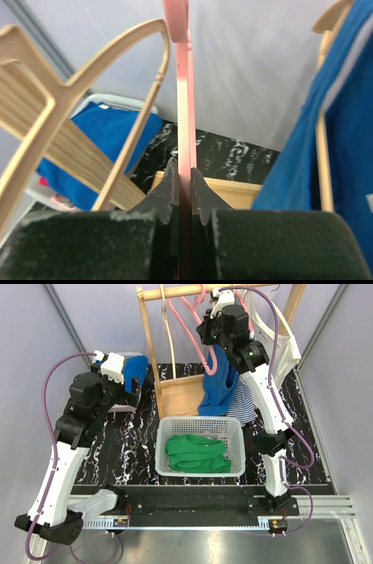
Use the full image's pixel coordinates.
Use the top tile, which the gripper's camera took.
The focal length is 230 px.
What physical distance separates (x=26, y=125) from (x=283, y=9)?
1.148 feet

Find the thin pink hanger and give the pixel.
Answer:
[185,105]

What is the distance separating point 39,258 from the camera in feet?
0.099

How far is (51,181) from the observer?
0.568 meters

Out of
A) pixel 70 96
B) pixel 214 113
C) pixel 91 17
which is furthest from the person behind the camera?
pixel 214 113

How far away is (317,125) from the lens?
0.706ft

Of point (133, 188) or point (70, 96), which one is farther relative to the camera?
point (133, 188)

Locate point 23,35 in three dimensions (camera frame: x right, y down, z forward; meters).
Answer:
(-0.101, -0.065, 0.138)

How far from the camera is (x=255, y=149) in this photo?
0.644 meters

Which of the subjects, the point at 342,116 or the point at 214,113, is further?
the point at 214,113

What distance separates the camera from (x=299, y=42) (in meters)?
0.348

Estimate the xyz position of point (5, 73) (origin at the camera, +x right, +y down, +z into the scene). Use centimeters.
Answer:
(-15.3, -5.7, 18.8)

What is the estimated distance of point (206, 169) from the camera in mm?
639

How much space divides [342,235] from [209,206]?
0.055 metres

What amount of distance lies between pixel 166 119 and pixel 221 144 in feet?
0.659

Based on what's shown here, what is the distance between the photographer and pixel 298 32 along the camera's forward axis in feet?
1.099

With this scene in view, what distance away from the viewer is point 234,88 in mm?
494

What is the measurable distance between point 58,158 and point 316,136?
0.881ft
